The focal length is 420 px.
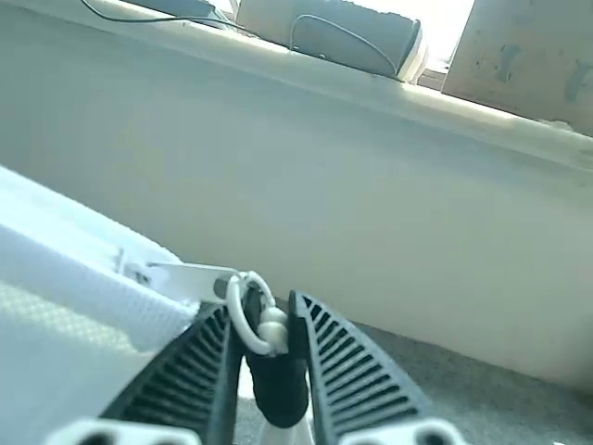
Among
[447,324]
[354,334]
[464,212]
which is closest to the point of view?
[354,334]

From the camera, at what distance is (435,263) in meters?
0.547

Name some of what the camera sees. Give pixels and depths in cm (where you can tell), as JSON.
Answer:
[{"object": "pouch", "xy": [66, 296]}, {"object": "pale wall", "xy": [306, 166], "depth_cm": 51.8}]

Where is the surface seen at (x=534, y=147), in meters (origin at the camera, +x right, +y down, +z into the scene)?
(0.252, -0.083, 0.466)

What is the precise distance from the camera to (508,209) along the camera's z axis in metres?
0.512

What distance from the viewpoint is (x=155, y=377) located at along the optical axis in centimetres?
8.5

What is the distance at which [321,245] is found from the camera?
21.81 inches

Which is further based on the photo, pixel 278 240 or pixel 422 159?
pixel 278 240

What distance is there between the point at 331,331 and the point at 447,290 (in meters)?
0.496

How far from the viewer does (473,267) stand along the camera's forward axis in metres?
0.543

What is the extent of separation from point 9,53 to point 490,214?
2.019ft

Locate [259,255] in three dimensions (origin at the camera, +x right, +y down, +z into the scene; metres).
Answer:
(-0.064, 0.044, 0.568)

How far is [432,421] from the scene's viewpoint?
7.3cm

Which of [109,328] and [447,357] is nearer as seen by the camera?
[109,328]

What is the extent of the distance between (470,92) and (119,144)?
17.90 inches

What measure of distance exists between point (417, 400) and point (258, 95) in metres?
0.457

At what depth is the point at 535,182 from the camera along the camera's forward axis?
0.496m

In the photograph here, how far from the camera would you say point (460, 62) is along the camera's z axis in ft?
1.754
